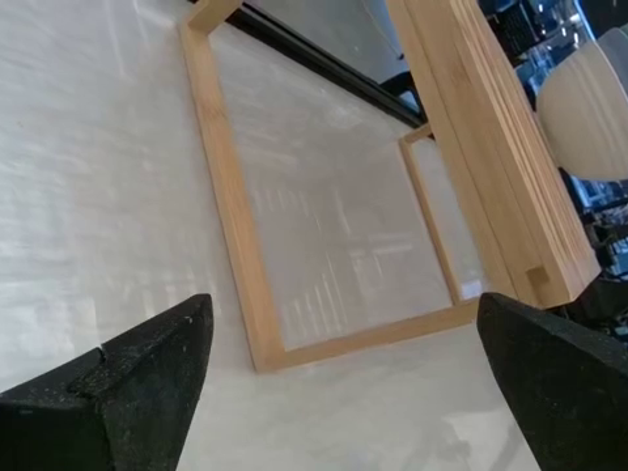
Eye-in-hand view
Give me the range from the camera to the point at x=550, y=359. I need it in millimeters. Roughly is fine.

80 mm.

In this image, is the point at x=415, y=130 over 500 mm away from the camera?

Yes.

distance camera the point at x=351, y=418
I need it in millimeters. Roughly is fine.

314 mm.

